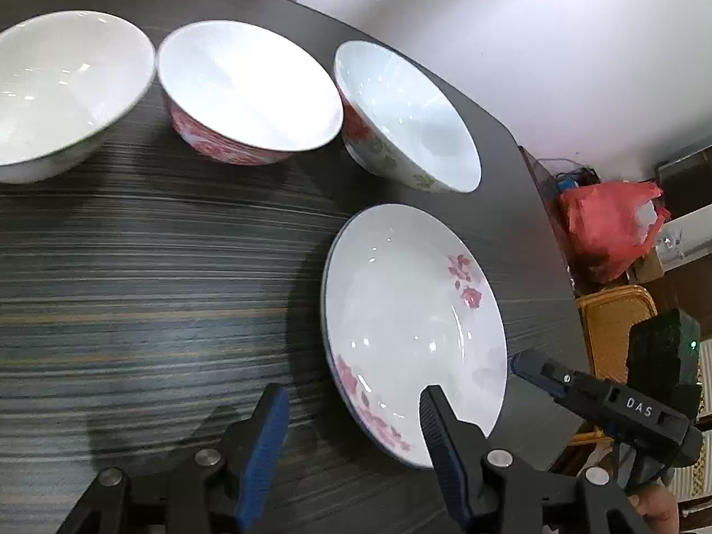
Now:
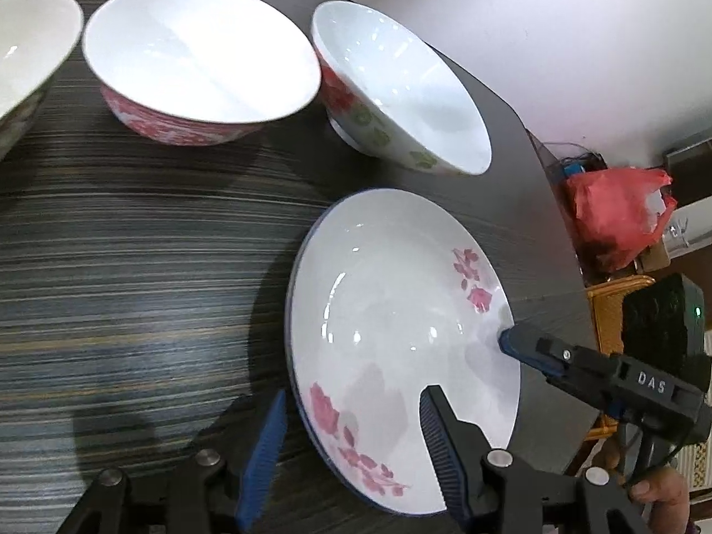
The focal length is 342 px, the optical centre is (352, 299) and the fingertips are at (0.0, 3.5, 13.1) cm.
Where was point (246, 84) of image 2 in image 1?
[280, 113]
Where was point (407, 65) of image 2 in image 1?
[411, 98]
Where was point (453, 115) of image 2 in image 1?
[449, 142]
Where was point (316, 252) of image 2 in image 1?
[339, 256]
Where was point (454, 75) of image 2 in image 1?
[450, 104]
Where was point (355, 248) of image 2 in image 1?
[371, 255]
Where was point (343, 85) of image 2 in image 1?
[361, 120]
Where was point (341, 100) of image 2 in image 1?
[359, 132]
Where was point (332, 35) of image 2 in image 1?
[351, 74]
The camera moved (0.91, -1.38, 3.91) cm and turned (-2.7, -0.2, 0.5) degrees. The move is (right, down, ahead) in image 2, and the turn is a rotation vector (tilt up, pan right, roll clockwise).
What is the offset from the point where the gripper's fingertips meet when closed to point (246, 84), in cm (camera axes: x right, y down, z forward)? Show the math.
Same point in image 1: (280, 113)
Lens distortion: too large to triangulate
Depth by eye ≈ 14.3 cm
Right of the camera ≈ -5.4 cm
Down from the camera ≈ -11.0 cm
From the fingertips = (right, down, depth) − fingertips = (-5.4, -11.0, 14.3) − (0.0, 3.5, 13.1) = (-5.4, -14.5, 1.2) cm
Between the fingers? no
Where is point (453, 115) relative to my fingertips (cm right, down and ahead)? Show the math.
Same point in image 1: (449, 142)
Lens distortion: too large to triangulate
Depth by eye ≈ 22.7 cm
Right of the camera ≈ 7.7 cm
Down from the camera ≈ -14.1 cm
From the fingertips = (right, down, depth) − fingertips = (7.7, -14.1, 22.7) − (0.0, 3.5, 13.1) = (7.7, -17.6, 9.6) cm
Between the fingers? no
